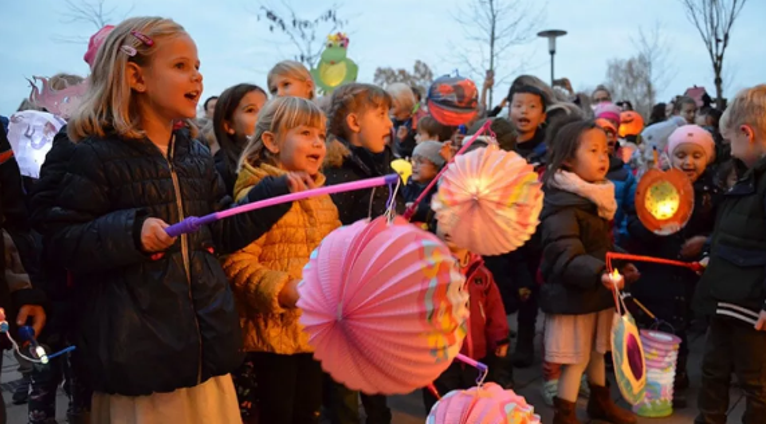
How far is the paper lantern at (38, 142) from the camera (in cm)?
305.1
